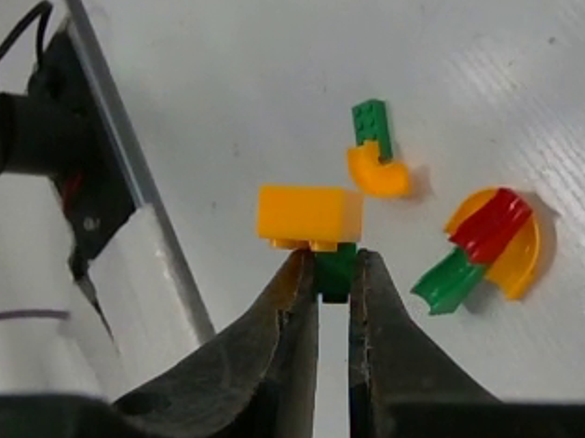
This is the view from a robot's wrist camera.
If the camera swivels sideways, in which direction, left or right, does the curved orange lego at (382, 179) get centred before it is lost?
Right
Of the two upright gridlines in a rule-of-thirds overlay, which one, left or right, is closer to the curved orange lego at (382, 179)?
Right
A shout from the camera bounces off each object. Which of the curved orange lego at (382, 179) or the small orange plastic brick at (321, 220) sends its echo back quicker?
The small orange plastic brick
